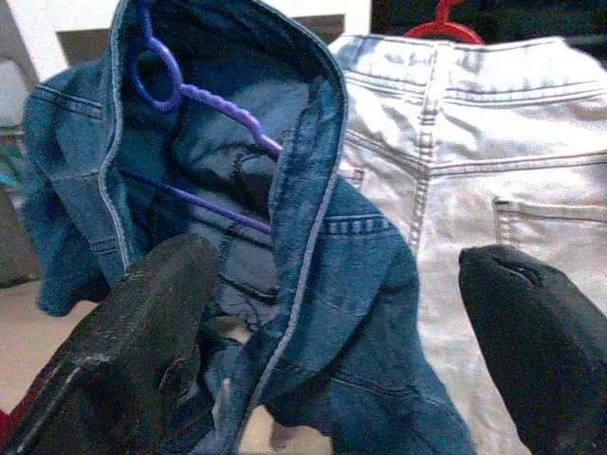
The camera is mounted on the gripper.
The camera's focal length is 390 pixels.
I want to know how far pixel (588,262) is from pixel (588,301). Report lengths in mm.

around 248mm

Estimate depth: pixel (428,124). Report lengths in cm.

around 27.0cm

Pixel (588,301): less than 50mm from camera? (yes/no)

no

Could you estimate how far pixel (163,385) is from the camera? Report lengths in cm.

around 7.2cm

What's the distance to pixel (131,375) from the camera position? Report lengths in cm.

around 6.2cm

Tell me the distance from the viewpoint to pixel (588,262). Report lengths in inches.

around 10.6in

